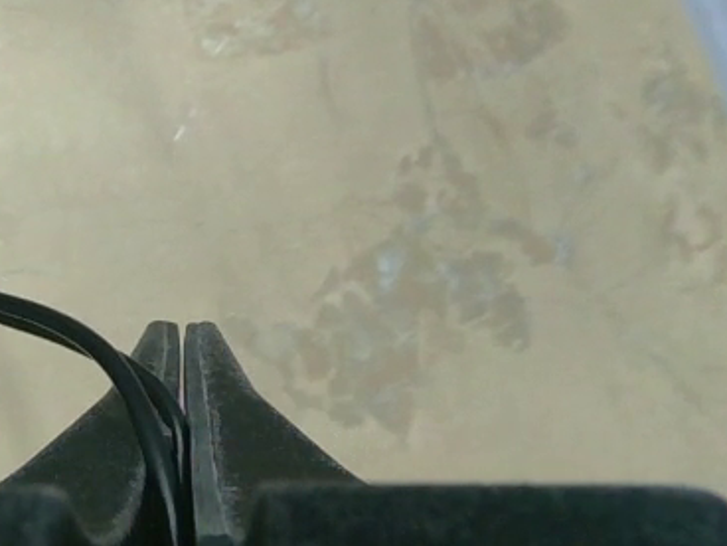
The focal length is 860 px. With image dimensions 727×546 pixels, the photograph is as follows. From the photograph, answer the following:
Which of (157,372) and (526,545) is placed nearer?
(526,545)

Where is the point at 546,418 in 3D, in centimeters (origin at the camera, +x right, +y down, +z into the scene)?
(9.8, 8.0, 50.6)

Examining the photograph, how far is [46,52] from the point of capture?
457mm

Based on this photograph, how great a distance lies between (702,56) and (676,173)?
7.9 centimetres

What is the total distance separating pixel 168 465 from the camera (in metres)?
0.083

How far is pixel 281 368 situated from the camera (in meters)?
0.468

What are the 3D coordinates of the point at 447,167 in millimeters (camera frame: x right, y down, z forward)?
(46, -61, 513)

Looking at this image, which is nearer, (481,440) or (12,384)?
(12,384)

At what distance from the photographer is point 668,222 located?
0.547 m

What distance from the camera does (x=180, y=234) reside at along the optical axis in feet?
1.521

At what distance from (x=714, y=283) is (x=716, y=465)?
10.4cm

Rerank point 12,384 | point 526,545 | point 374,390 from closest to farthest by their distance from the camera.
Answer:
point 526,545 < point 12,384 < point 374,390

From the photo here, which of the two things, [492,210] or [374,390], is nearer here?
[374,390]

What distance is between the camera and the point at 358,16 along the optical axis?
1.683ft

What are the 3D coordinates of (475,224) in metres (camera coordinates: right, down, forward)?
(0.061, -0.028, 0.512)

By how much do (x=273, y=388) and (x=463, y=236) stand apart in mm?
140

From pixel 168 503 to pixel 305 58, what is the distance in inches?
17.66

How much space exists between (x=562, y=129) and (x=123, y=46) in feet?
0.862

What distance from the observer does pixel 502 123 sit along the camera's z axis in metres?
0.528

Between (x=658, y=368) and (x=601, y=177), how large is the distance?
0.115 metres

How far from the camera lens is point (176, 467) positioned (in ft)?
0.273

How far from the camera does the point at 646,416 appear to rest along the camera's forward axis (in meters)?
0.523

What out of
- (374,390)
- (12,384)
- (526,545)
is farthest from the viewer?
(374,390)
